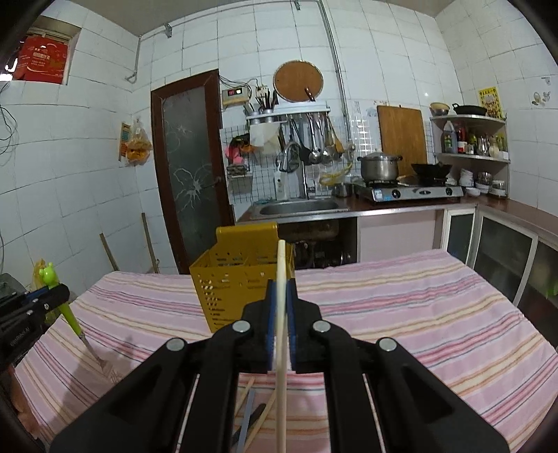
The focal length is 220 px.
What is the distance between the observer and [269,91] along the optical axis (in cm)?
134.2

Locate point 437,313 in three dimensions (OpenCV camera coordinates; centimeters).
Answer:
(26.7, 14.4, 27.2)

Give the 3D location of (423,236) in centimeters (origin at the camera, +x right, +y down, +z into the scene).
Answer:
(87.2, 4.3, 110.0)

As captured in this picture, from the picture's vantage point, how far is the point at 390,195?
1044 millimetres

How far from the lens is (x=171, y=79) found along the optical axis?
4.341ft

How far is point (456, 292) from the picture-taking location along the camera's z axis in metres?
0.30

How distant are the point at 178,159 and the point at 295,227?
1.15 metres

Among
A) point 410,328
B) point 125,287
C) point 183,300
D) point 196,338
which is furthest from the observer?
point 125,287

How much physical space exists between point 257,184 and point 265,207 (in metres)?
0.31

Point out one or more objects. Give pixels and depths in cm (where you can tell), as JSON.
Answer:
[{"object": "stove", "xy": [412, 192], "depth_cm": 103.5}, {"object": "sink", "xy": [300, 208]}, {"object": "loose utensils", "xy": [251, 411], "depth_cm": 18.0}, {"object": "pale chopstick", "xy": [281, 335]}]

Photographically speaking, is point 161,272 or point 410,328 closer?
point 410,328

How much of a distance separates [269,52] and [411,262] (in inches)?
67.50

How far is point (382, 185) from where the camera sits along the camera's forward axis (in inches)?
44.22

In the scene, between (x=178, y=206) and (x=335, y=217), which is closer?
(x=335, y=217)

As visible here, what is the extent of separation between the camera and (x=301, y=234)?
1143mm

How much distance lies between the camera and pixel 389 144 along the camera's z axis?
1.40 meters

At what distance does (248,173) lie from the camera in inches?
57.36

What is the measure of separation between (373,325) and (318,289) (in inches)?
5.67
